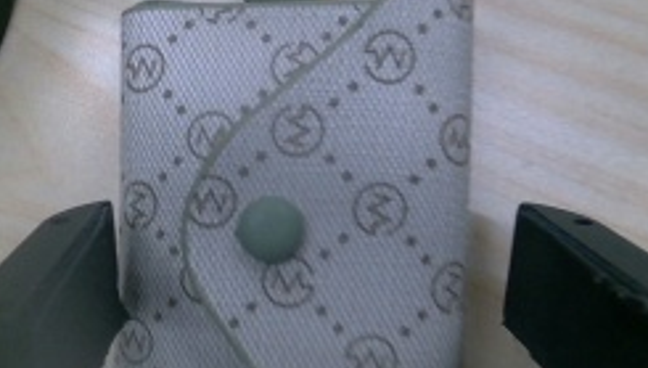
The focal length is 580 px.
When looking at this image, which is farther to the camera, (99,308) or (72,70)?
(72,70)

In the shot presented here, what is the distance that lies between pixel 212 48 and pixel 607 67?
76mm

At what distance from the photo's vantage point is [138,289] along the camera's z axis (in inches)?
3.89

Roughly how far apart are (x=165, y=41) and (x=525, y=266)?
70 millimetres

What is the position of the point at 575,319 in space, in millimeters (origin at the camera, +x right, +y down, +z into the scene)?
(33, 18, 80)

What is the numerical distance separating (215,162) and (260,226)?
1.3 centimetres

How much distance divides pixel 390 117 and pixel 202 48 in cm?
3.4

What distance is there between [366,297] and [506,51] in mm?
59

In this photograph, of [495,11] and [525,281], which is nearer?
[525,281]

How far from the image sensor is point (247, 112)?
0.307ft

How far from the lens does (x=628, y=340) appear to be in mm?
71

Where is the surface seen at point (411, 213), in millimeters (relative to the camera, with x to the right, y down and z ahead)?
(14, 5, 94)

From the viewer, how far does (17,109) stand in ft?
0.392

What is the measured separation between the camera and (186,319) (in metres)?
0.097

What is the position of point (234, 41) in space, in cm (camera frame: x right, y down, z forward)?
(-1.6, -2.5, 9.9)

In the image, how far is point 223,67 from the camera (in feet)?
0.322

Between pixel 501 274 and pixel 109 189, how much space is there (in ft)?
0.272

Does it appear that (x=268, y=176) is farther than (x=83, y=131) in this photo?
No

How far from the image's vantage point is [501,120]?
0.119 meters

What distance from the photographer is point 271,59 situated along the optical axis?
97 mm

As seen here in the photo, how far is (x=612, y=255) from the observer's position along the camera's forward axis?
77 millimetres
